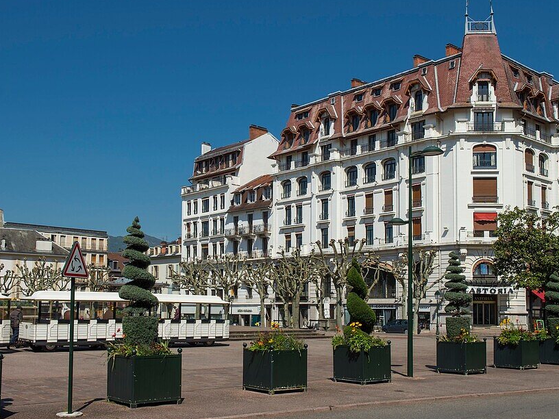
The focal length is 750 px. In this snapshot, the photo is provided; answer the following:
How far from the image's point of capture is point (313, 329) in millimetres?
53218

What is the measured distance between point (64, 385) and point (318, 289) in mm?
43720

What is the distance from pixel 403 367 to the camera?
78.1 feet

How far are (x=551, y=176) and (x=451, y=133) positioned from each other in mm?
10412

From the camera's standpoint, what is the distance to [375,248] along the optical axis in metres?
63.9

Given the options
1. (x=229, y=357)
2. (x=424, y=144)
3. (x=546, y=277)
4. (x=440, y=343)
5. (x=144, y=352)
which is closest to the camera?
(x=144, y=352)

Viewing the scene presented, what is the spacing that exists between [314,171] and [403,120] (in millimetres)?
11364

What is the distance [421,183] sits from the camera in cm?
6187

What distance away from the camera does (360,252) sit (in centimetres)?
6130

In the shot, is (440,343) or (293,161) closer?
(440,343)

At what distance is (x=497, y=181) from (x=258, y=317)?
1106 inches

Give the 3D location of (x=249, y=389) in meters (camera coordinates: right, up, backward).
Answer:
(-0.66, -3.90, -16.38)

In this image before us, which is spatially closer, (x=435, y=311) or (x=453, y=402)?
(x=453, y=402)

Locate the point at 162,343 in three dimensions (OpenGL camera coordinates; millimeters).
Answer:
(-2213, -2537, -14306)

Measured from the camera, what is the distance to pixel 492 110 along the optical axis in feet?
196

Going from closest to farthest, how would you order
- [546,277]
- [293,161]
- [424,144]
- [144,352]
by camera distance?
[144,352]
[546,277]
[424,144]
[293,161]

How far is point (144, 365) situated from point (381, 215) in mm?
52126

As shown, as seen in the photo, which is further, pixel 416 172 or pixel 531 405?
pixel 416 172

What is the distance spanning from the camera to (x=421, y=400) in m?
15.8

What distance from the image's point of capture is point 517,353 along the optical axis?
23.2 metres

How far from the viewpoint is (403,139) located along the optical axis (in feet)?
208

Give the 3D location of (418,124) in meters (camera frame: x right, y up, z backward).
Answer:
(11.60, 7.07, -62.67)

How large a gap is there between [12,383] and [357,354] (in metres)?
8.30
